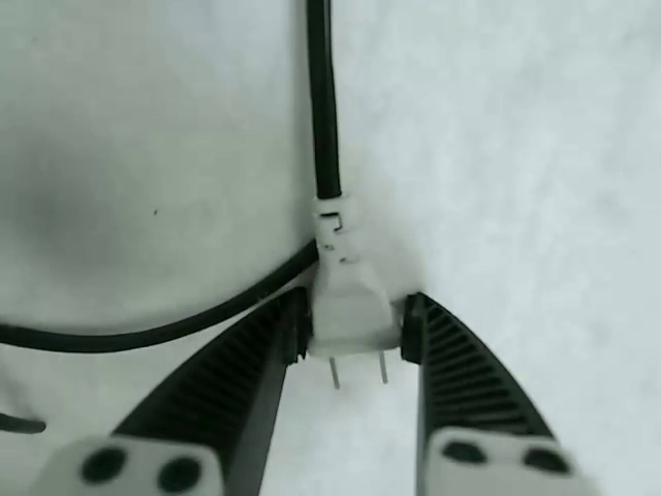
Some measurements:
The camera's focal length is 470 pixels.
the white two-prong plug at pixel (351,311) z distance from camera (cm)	11
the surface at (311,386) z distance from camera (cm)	13
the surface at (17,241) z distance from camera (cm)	11
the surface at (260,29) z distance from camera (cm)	9
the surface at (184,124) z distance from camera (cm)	10
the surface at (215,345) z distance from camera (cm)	10
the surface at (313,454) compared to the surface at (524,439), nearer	surface at (524,439)
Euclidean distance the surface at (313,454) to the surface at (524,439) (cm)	8
